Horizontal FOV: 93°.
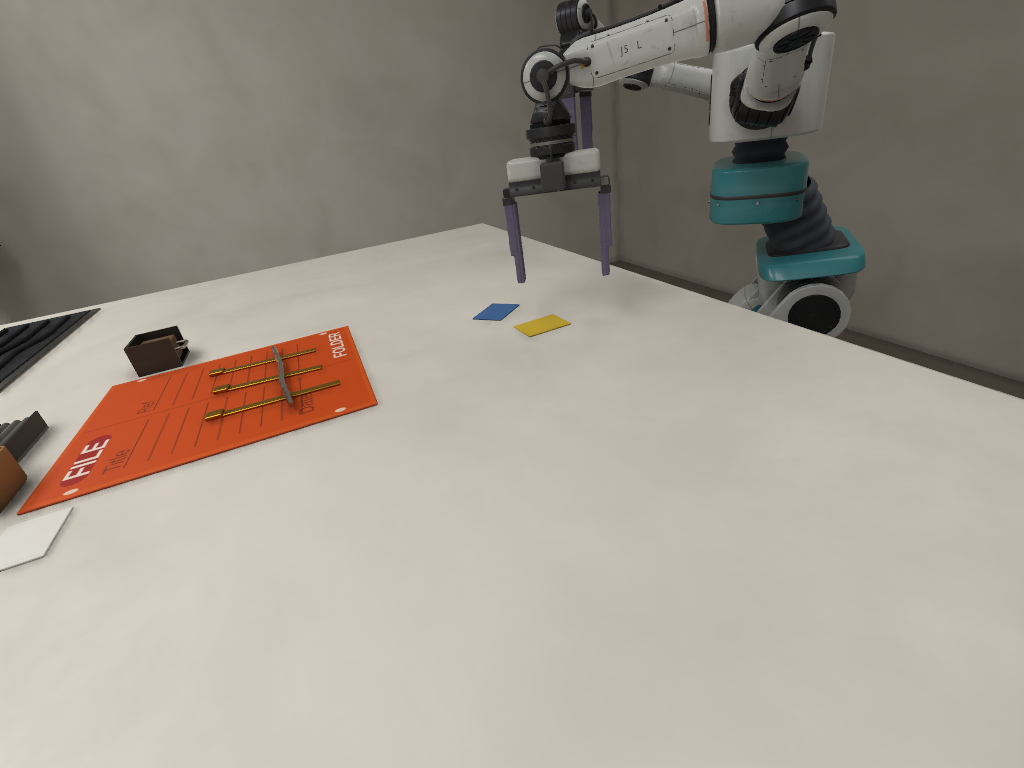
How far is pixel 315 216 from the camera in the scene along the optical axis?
3005 millimetres

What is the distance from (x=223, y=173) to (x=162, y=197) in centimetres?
34.3

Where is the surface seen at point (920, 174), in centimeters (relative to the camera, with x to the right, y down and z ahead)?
(161.1, -82.6, 192.3)

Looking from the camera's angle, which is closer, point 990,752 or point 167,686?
point 990,752

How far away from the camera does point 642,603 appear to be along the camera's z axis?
0.341m

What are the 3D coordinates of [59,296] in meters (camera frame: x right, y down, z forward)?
(-2.476, -0.479, 2.668)

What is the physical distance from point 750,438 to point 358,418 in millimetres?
458

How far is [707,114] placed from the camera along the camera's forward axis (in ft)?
9.095

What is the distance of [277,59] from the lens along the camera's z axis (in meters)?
2.641

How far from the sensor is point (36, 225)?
251.9 cm

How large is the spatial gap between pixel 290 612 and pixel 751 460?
416 millimetres

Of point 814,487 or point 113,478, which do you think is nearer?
point 814,487

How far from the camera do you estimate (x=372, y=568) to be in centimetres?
40.2

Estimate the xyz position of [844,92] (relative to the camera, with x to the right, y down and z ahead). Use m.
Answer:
(1.423, -1.247, 2.086)

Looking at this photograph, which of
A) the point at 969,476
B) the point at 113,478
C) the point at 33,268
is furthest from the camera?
the point at 33,268

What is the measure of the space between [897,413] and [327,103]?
3188 mm

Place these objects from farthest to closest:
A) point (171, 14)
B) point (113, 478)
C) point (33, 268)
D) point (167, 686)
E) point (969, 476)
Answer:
point (33, 268) → point (171, 14) → point (113, 478) → point (969, 476) → point (167, 686)

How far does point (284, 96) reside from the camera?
2.715 meters

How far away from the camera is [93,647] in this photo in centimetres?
37.0

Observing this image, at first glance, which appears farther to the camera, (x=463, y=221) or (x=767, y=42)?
(x=463, y=221)

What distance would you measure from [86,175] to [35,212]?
31.4 centimetres

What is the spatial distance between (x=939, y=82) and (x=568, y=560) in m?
2.413

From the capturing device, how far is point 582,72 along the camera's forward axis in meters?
0.618
